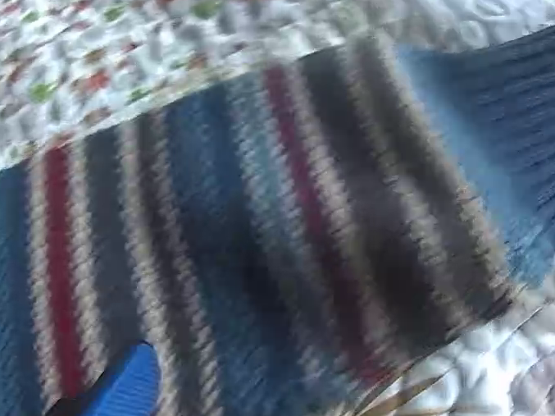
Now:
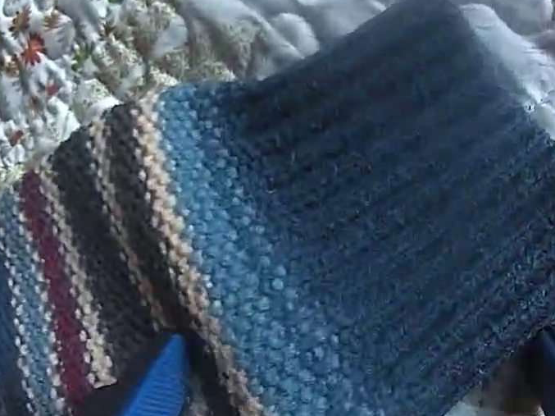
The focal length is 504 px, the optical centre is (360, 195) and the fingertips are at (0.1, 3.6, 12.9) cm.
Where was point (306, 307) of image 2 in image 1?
[493, 169]
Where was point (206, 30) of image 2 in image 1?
[421, 16]
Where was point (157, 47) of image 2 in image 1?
[385, 16]
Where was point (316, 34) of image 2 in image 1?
[487, 37]
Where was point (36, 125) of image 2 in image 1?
[265, 42]
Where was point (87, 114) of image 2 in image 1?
[319, 44]
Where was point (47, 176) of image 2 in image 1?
[290, 72]
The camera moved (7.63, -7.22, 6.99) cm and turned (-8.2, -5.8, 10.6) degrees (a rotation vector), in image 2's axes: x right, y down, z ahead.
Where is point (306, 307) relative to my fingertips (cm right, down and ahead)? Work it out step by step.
Match in image 1: (493, 169)
Lens distortion: small
Corrected for the turn = (493, 169) rotated by (8.2, 5.8, -10.6) degrees = (538, 63)
Parallax in y = 63 - 307 = -244 px
Pixels from centre = 63 - 195 = -132 px
Depth = (focal length * move down - pixels from centre * move ahead) / parallax = (504 * (-7.22) - (-132) * 6.99) / (-244) = (-3638.88 - (-922.68)) / (-244) = -2716.2 / (-244) = 11.1 cm
Right of the camera = (x - centre x) * depth / focal length = (306 - 360) * 11.1 / 504 = -1.2 cm
Down from the camera = (y - centre y) * depth / focal length = (307 - 195) * 11.1 / 504 = 2.5 cm
Offset = (right, down, depth) - fingertips = (-1.2, 2.5, 11.1) - (0.1, 3.6, 12.9) = (-1.3, -1.1, -1.8) cm
If I closed now, would that point be between the fingertips? maybe
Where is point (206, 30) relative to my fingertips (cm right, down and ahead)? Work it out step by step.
Match in image 1: (421, 16)
Lens distortion: large, but it mostly cancels out here
Corrected for the turn = (421, 16) rotated by (8.2, 5.8, -10.6) degrees = (435, -87)
Parallax in x = 435 - 206 = 229 px
Pixels from centre = 435 - 360 = 75 px
Depth = (focal length * move right - pixels from centre * move ahead) / parallax = (504 * 7.63 - 75 * 6.99) / 229 = (3845.52 - 524.25) / 229 = 3321.27 / 229 = 14.5 cm
Right of the camera ≈ -4.8 cm
Down from the camera ≈ -5.1 cm
Offset = (right, down, depth) - fingertips = (-4.8, -5.1, 14.5) - (0.1, 3.6, 12.9) = (-4.9, -8.7, 1.6) cm
If I closed now, would that point be between the fingertips? no
